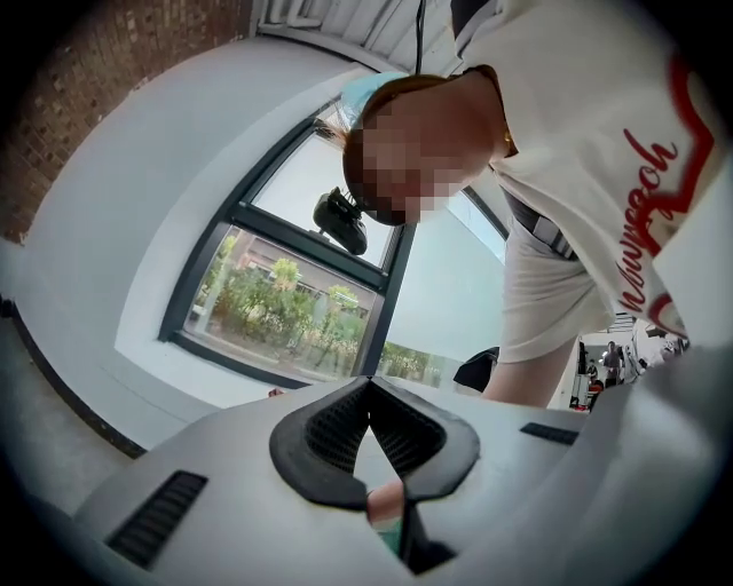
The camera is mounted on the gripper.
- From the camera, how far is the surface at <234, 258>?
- 68.8 centimeters
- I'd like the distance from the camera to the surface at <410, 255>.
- 111.5 centimeters
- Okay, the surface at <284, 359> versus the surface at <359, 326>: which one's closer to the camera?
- the surface at <284, 359>
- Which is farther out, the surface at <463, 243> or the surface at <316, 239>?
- the surface at <463, 243>
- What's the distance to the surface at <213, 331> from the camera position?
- 61.8 centimeters
